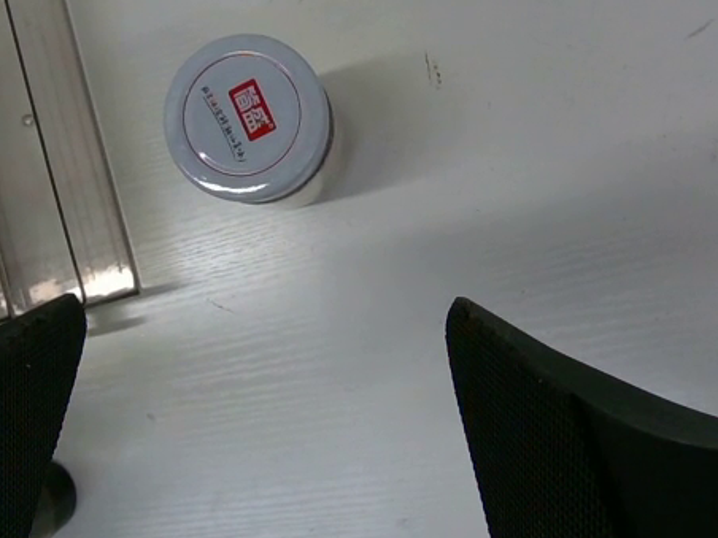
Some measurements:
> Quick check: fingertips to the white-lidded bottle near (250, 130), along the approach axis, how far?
Approx. 3.6 inches
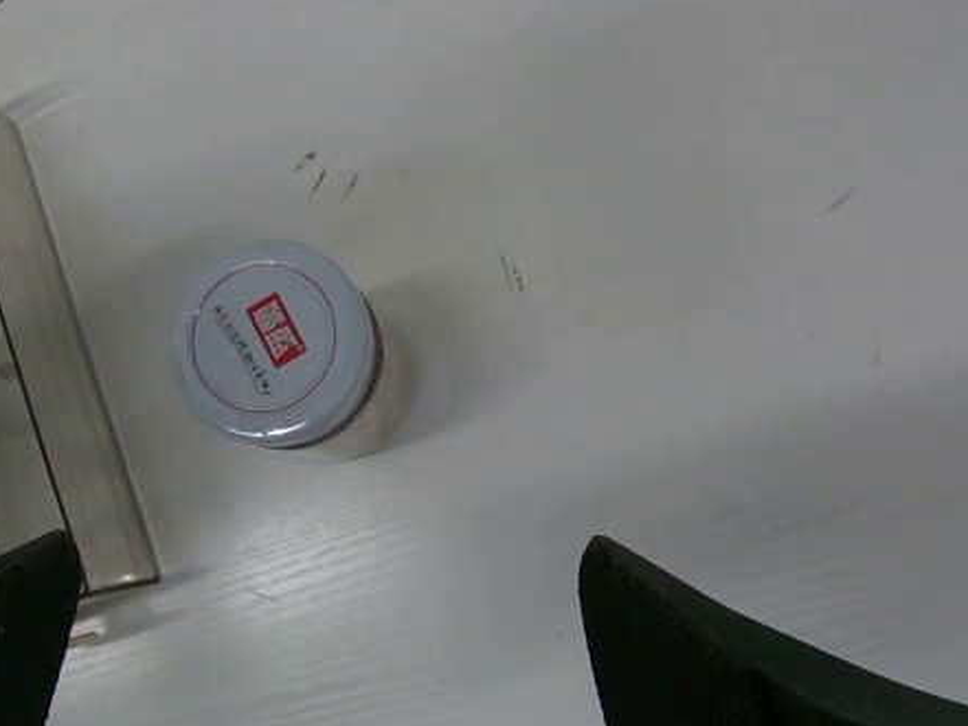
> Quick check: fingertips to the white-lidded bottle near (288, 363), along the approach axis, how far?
Approx. 3.9 inches
